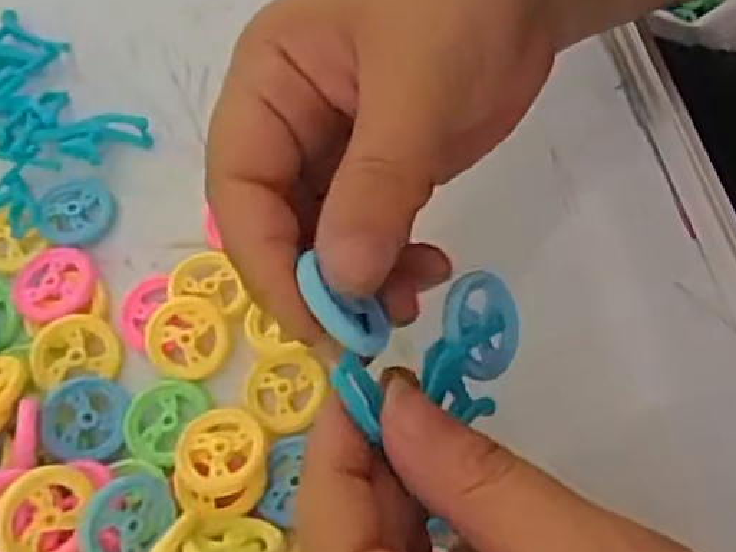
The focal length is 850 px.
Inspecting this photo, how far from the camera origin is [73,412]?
0.31 m

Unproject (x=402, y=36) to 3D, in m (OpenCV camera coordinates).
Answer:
(0.009, -0.062, 0.214)

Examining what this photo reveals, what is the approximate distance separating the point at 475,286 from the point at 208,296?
0.12 meters

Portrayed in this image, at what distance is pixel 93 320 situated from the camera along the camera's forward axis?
329mm

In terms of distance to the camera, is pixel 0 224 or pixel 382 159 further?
pixel 0 224

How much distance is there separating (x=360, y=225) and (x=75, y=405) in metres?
0.16

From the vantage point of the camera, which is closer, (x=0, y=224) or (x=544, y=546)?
(x=544, y=546)

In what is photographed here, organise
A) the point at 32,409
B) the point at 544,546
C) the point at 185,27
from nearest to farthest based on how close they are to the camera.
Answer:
the point at 544,546, the point at 32,409, the point at 185,27

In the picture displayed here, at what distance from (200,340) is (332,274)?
0.13 metres

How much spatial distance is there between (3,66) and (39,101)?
0.03m

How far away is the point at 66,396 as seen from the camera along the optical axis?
314mm

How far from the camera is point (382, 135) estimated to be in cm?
20.0

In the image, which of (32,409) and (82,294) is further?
(82,294)

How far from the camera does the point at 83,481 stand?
288 mm

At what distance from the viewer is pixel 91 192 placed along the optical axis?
35.1cm

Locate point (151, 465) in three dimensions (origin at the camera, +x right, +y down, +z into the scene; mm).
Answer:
(-72, 63, 306)

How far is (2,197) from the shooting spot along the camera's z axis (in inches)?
13.82

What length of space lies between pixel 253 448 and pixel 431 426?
0.12 metres

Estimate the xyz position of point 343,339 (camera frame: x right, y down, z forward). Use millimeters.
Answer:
(-5, 14, 204)

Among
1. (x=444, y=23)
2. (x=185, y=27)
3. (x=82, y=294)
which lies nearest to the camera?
(x=444, y=23)

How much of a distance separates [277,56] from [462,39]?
48 millimetres

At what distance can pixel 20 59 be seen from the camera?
14.86 inches

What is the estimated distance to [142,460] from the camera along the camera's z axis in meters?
0.31
